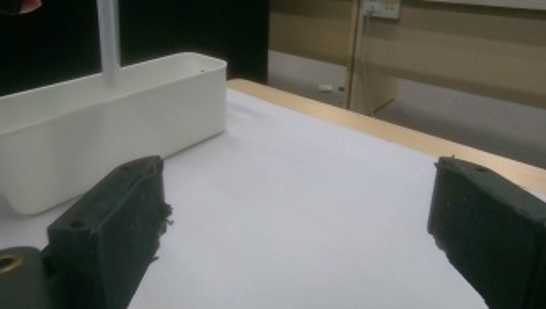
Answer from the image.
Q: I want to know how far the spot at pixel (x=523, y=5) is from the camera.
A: around 1.24 meters
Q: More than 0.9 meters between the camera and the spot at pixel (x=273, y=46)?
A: yes
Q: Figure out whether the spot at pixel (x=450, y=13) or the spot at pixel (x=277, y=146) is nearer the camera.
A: the spot at pixel (x=277, y=146)
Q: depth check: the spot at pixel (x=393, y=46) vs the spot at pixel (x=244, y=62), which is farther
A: the spot at pixel (x=393, y=46)
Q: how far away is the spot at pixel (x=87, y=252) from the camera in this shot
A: around 0.06 meters
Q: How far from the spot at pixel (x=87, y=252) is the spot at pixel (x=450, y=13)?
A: around 1.73 meters
